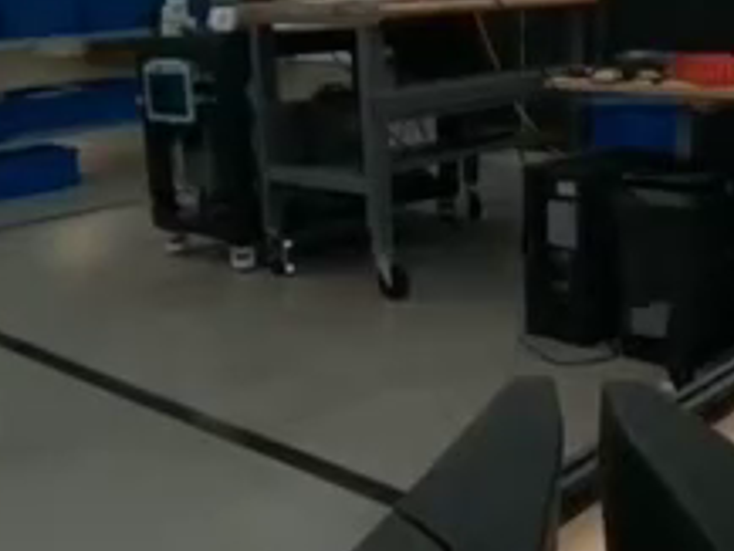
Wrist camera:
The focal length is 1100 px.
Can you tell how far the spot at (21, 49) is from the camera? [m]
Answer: 6.350 meters
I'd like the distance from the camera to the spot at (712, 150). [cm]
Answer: 338.1 centimeters
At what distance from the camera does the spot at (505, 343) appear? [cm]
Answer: 344.3 centimeters
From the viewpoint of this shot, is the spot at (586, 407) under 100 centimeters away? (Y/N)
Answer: N
